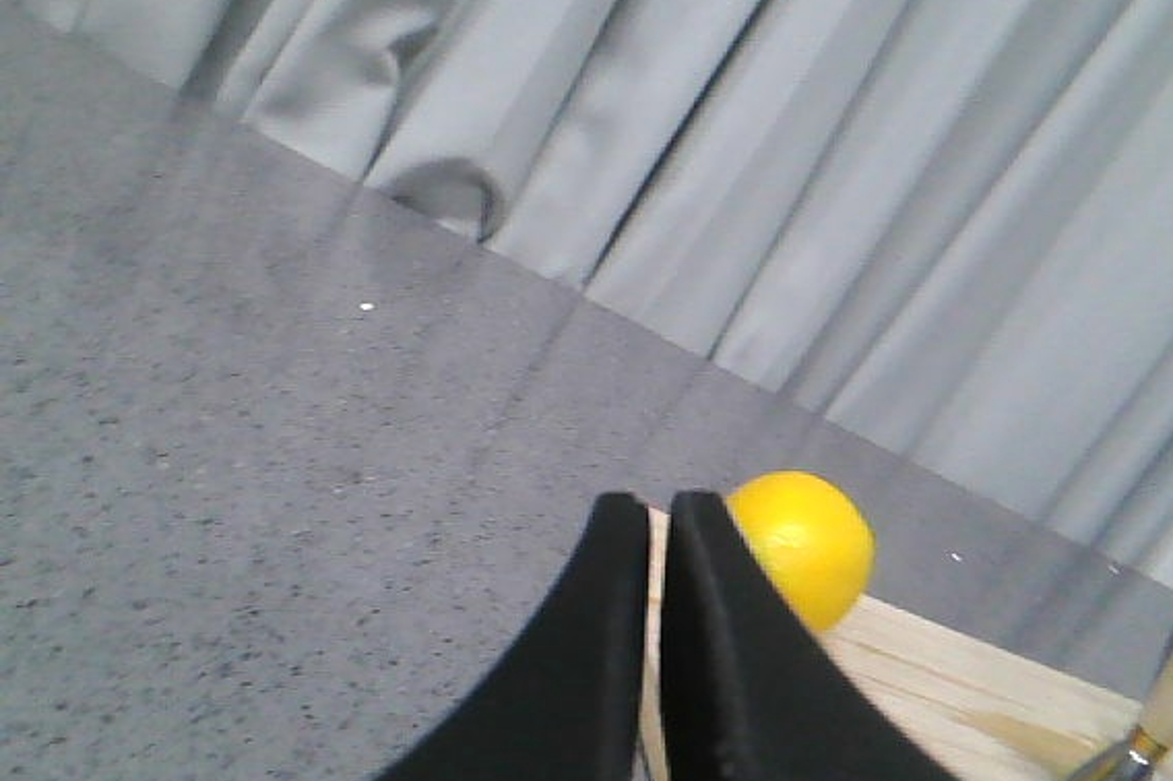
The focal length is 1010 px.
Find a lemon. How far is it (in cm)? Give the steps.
Position in the image: (810, 538)
Edge pixels: (765, 476), (854, 600)
Size in pixels = √((854 - 765)² + (600 - 476)²) = 153 px
Physical size ≈ 5.9 cm
Distance = focal length × physical size / size in pixels = 1010 × 5.9 / 153 = 38.9 cm
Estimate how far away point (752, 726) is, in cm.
7.1
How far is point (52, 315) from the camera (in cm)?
37.8
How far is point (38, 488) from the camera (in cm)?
29.7
